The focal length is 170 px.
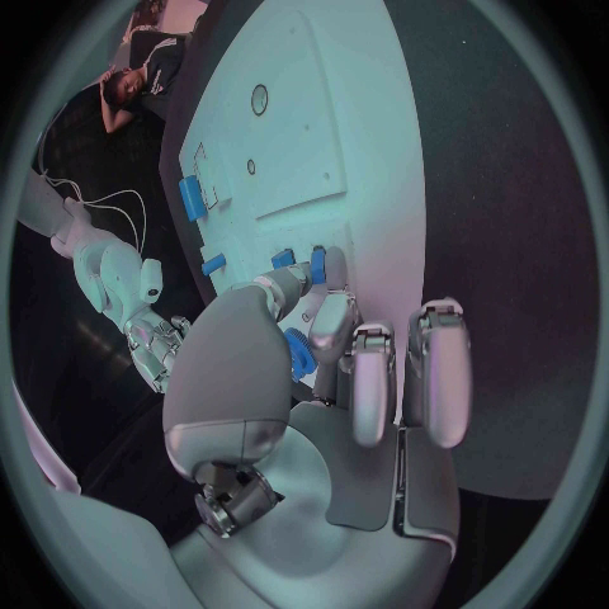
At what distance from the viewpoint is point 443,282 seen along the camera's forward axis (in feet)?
0.313

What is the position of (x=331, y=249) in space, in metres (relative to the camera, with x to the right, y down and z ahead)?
(0.019, -0.035, 0.131)

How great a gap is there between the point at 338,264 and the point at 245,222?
0.133m

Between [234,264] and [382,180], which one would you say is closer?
[382,180]

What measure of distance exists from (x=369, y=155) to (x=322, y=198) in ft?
0.147

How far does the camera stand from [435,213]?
0.270 feet

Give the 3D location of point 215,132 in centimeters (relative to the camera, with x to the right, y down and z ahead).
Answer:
(-11.5, -17.2, 15.3)

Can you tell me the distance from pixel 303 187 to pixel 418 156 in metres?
0.082

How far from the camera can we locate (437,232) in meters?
0.087

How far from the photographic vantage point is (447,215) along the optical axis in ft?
0.257

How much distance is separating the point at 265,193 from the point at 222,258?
0.139 metres

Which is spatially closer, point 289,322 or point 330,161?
point 330,161

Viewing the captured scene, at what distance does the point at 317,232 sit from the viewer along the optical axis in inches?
5.33

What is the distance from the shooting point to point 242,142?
137 mm

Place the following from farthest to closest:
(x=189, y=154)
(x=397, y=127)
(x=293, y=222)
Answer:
1. (x=189, y=154)
2. (x=293, y=222)
3. (x=397, y=127)

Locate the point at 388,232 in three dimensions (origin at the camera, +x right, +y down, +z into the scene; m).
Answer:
(0.055, -0.040, 0.106)

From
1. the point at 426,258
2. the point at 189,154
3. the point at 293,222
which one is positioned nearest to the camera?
the point at 426,258

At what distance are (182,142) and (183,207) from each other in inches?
5.40

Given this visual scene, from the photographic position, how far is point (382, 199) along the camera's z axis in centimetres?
9.9

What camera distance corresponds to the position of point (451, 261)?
87 millimetres

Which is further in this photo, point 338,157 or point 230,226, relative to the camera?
point 230,226

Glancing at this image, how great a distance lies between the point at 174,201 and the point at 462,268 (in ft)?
1.887

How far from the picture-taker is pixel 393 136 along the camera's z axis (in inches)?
3.01
